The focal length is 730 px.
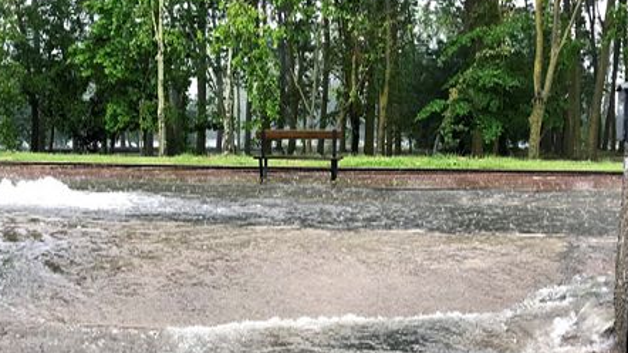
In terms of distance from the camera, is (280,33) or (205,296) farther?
(280,33)

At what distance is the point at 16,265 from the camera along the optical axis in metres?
6.75

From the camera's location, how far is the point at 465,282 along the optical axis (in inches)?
263

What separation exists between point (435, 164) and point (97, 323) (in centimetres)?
1379

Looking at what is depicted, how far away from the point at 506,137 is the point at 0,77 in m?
20.4

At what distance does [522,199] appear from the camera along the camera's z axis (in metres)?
13.0

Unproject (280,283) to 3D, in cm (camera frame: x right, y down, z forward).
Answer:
(-30, 96, 653)

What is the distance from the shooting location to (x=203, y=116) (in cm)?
3038

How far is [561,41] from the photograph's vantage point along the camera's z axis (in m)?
23.5

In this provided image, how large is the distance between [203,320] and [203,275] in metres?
1.14

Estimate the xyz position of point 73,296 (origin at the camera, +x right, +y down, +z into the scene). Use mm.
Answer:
(-2021, 1009, 6014)

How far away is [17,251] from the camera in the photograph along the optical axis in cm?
723

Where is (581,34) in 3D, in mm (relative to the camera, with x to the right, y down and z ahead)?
(11270, -5978, 31838)

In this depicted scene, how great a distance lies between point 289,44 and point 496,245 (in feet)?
73.7

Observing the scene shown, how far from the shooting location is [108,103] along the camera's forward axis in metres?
28.7

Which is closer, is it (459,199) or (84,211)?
(84,211)

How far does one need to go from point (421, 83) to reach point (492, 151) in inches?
237

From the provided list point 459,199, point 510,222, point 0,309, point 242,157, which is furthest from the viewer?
point 242,157

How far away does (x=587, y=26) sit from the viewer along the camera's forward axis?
3406cm

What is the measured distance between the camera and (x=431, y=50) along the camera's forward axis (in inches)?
1475

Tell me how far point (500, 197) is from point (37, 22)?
22409 millimetres

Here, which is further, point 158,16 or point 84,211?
point 158,16

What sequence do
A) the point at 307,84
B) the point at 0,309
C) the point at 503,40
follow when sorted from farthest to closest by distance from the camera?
the point at 307,84
the point at 503,40
the point at 0,309
